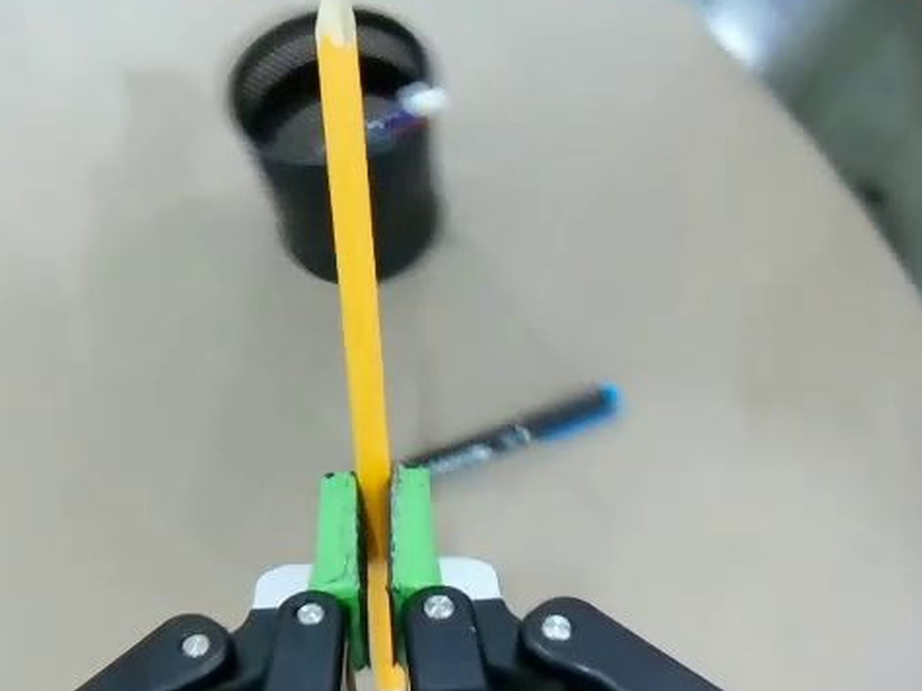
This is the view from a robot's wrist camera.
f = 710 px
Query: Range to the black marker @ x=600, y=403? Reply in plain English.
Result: Seen from the camera, the black marker @ x=600, y=403 lies at a depth of 29.3 cm.
